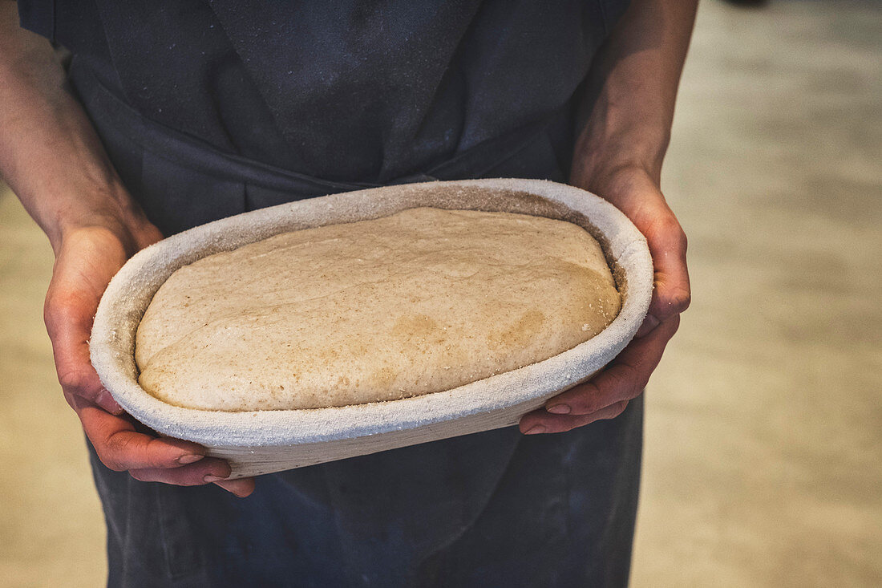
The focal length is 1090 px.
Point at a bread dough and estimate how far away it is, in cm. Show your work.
Location: (371, 310)
Edges: (135, 349), (611, 274)
Size in pixels = √((611 − 135)² + (349 − 274)²) = 482 px
Real size ≈ 25.9 cm
Depth = focal length × real size ÷ size in pixels = 1090 × 25.9 ÷ 482 = 58.6 cm
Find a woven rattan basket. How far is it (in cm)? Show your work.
Location: (377, 418)
Edges: (99, 374), (650, 281)
Size in pixels = √((650 − 99)² + (374 − 281)²) = 559 px
Real size ≈ 29.0 cm
Depth = focal length × real size ÷ size in pixels = 1090 × 29.0 ÷ 559 = 56.5 cm
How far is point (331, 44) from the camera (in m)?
0.602
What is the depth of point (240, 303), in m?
0.599
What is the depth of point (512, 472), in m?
0.701
